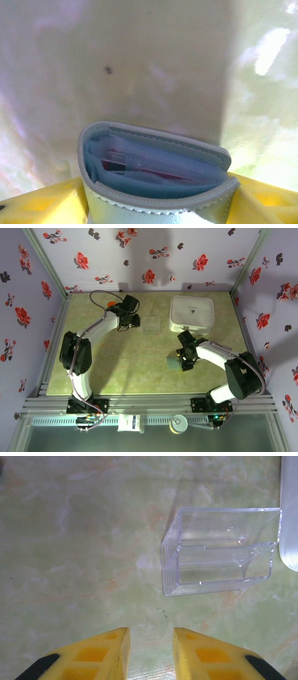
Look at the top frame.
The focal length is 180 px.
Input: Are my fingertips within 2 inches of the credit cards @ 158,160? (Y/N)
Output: Y
